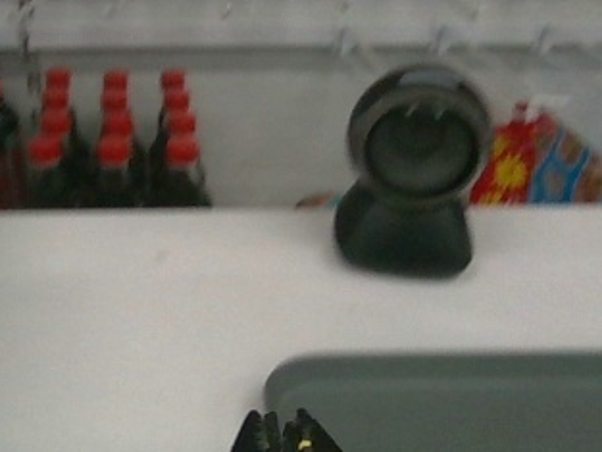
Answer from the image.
**Question:** What's the camera's distance to pixel column 370, row 24 in inches? A rough figure will do. Tell me briefly.
**Answer:** About 39 in from the camera.

**Question:** Depth of pixel column 24, row 339 from the viewer in inches? A rough figure will do. Tell me briefly.
**Answer:** Depth: 18 in.

**Question:** Nearer to camera: pixel column 87, row 349, or pixel column 195, row 54? Tell me briefly.
**Answer:** Pixel column 87, row 349 is nearer.

**Question:** Estimate the camera's range to pixel column 95, row 35. In inches, please. A rough figure will do. Tell me briefly.
**Answer:** Somewhere near 37 in.

**Question:** Can you tell me which is farther away, pixel column 418, row 183 or pixel column 558, row 127? Tell me briefly.
**Answer:** Pixel column 558, row 127, it's more distant.

**Question:** How long would a straight line from pixel column 418, row 183 to pixel column 558, row 127 be in inches? A rough figure will do. Tell me briefly.
**Answer:** About 18 in apart.

**Question:** Distance from pixel column 195, row 54 to pixel column 87, row 349 in inches? A rough figure will do. Tell me briefly.
**Answer:** It comes to 24 in.

